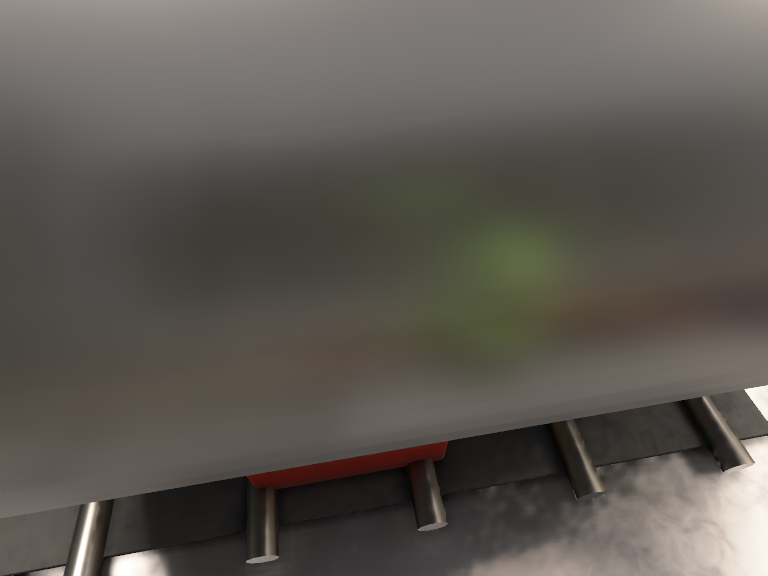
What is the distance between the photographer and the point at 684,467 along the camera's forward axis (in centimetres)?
88.2

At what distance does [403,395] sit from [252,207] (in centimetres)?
14.4

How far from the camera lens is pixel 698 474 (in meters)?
0.873

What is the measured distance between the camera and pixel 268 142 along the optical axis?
0.564ft

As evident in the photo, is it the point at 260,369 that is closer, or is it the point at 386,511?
the point at 260,369

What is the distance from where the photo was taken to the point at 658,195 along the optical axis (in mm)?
209

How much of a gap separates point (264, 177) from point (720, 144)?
0.201m

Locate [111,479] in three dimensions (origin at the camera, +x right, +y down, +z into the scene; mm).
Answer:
(-178, 125, 293)

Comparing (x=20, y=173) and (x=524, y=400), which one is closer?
(x=20, y=173)

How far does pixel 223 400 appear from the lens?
0.241 meters

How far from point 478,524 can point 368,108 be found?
841 mm

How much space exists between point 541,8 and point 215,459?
0.305 metres

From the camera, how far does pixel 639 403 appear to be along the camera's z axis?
0.371 meters

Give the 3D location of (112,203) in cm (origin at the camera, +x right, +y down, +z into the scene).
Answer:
(-10.6, -3.3, 17.4)

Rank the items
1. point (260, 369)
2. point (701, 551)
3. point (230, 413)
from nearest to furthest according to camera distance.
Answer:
point (260, 369) → point (230, 413) → point (701, 551)

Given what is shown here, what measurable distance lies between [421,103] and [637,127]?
95 millimetres

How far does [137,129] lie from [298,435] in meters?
0.192

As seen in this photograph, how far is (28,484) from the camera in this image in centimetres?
27.0

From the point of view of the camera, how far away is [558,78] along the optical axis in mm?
179

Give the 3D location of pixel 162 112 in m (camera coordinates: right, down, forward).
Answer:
(-0.081, -0.064, 0.164)

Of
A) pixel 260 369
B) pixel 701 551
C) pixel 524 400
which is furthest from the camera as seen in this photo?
pixel 701 551

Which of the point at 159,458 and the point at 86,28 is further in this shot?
the point at 159,458

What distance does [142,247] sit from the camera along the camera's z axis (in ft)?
0.603
